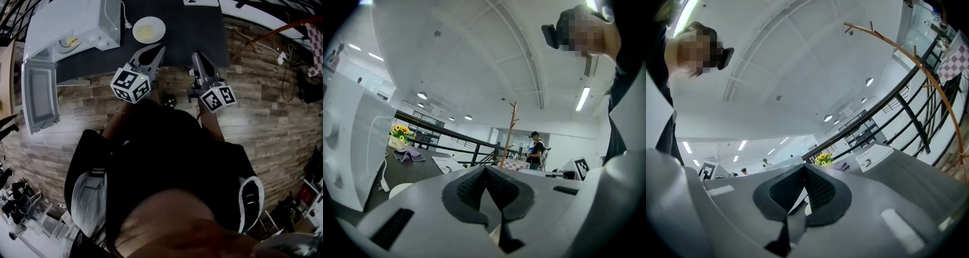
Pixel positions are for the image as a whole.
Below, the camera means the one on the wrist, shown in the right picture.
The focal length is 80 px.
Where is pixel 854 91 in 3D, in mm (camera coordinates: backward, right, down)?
(-4929, 3307, -2590)

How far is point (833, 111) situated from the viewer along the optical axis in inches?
237.56

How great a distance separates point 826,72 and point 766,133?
133.83 inches

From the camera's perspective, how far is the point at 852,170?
429 mm

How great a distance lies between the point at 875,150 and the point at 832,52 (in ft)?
11.685

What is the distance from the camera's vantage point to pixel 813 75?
9.509 ft

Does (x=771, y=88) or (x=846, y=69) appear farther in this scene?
(x=846, y=69)

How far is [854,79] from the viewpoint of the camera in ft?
13.127

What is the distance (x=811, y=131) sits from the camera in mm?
5062

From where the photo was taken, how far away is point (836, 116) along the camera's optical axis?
6.498 meters

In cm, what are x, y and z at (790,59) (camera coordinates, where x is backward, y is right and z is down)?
(-201.7, -52.3, -215.9)

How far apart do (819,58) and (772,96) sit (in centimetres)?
225.0

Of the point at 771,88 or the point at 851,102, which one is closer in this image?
the point at 771,88

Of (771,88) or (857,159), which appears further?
(771,88)

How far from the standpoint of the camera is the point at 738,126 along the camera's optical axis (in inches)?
74.07

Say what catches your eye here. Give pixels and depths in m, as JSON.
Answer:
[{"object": "printed sheet", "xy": [872, 156], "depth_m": 0.384}]

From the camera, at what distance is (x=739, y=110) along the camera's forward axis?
2.087 meters

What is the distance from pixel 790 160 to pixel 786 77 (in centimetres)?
290.5
